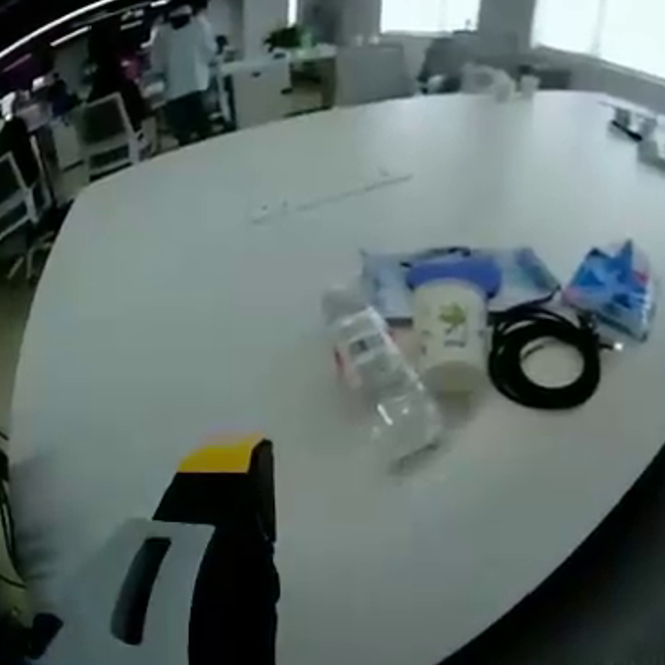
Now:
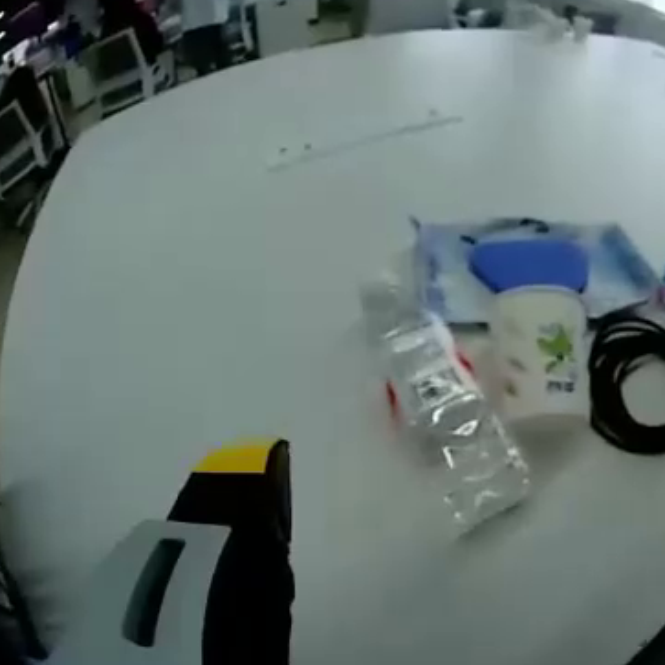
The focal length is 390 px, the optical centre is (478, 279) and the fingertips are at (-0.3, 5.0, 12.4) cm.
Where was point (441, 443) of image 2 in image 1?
[376, 403]
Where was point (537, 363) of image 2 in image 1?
[439, 330]
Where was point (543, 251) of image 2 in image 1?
[463, 269]
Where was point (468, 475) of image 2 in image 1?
[395, 422]
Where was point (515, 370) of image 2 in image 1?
[425, 338]
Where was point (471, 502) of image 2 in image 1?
[398, 442]
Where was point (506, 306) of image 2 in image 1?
[420, 296]
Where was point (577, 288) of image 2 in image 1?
[487, 290]
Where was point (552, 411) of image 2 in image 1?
[448, 360]
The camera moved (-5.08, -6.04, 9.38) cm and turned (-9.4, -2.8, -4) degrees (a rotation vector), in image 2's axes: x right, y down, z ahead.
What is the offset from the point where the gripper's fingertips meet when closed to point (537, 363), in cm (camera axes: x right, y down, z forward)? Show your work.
Match in image 1: (439, 330)
Lens distortion: small
Corrected for the turn = (439, 330) rotated by (9.4, 2.8, 4) degrees = (457, 264)
Parallax in y = 264 − 363 = -99 px
Pixels from centre = 264 − 279 = -15 px
Depth = (focal length × move down − pixels from centre × move ahead) ÷ parallax = (390 × (-6.04) − (-15) × 9.38) ÷ (-99) = (-2355.6 − (-140.7)) ÷ (-99) = -2214.9 ÷ (-99) = 22.4 cm
Right of the camera ≈ 3.5 cm
Down from the camera ≈ 5.0 cm
From the fingertips = (right, down, depth) − fingertips = (3.5, 5.0, 22.4) − (-0.3, 5.0, 12.4) = (3.8, 0.0, 10.0) cm
Between the fingers? no
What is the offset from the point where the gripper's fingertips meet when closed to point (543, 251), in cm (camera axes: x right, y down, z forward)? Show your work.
Match in image 1: (463, 269)
Lens distortion: small
Corrected for the turn = (463, 269) rotated by (9.4, 2.8, 4) degrees = (485, 204)
Parallax in x = 485 − 543 = -58 px
Pixels from centre = 485 − 478 = 7 px
Depth = (focal length × move right − pixels from centre × move ahead) ÷ parallax = (390 × (-5.08) − 7 × 9.38) ÷ (-58) = (-1981.2 − 65.66) ÷ (-58) = -2046.86 ÷ (-58) = 35.3 cm
Right of the camera = (x − centre x) × depth ÷ focal length = (543 − 478) × 35.3 ÷ 390 = 5.9 cm
Down from the camera = (y − centre y) × depth ÷ focal length = (251 − 279) × 35.3 ÷ 390 = -2.5 cm
From the fingertips = (right, down, depth) − fingertips = (5.9, -2.5, 35.3) − (-0.3, 5.0, 12.4) = (6.2, -7.5, 22.9) cm
Between the fingers? no
